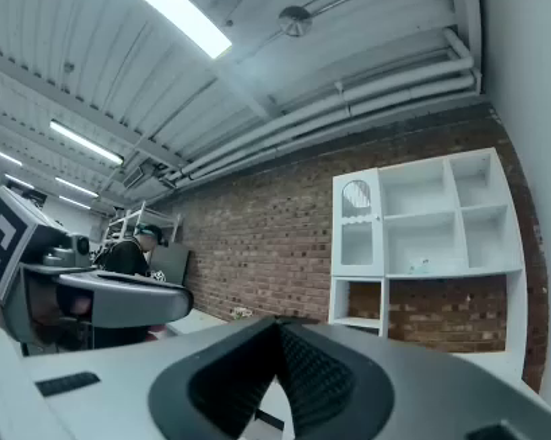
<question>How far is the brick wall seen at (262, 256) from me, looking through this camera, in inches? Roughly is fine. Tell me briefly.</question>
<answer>The z-distance from the camera to the brick wall seen at (262, 256) is 75 in.</answer>
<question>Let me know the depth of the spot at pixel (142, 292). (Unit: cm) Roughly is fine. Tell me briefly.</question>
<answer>The spot at pixel (142, 292) is at a depth of 13 cm.</answer>
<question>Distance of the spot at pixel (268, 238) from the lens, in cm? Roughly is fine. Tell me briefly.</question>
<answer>The spot at pixel (268, 238) has a depth from the camera of 193 cm.</answer>
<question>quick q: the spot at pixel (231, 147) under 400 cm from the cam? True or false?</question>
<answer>True.</answer>
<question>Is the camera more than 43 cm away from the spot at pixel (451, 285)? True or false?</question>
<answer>True.</answer>
